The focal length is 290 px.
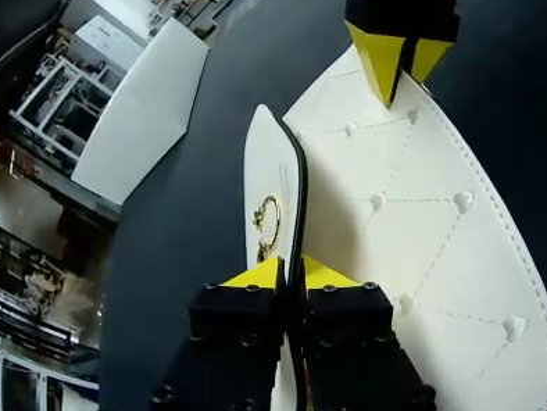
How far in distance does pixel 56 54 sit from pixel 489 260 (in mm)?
5576

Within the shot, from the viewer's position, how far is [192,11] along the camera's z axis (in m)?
4.251

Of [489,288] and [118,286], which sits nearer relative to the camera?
[489,288]

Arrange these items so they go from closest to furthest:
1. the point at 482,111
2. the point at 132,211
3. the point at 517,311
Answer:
the point at 517,311 < the point at 482,111 < the point at 132,211

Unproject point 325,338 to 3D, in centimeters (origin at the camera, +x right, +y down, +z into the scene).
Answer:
(1.4, 3.7, 7.5)

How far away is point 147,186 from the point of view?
55.0 centimetres

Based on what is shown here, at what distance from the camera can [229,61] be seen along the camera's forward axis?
0.528 metres

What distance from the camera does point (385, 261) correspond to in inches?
4.44

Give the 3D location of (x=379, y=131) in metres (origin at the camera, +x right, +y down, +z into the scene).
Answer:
(0.051, -0.035, 0.131)

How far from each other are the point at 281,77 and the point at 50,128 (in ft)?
12.518

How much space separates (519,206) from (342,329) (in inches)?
4.49

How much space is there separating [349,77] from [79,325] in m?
4.445

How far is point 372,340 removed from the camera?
0.073 meters

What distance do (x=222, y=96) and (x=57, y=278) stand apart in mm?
4298

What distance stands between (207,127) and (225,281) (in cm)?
27.6

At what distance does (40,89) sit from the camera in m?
2.843

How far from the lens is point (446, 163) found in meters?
0.099

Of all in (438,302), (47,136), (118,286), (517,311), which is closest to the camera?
(517,311)

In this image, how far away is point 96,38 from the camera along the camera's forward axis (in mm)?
3745

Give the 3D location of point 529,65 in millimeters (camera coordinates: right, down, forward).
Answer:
(166, -81, 118)

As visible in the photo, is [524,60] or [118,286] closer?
[524,60]

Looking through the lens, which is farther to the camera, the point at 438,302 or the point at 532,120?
the point at 532,120

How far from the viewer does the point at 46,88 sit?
301.3 centimetres
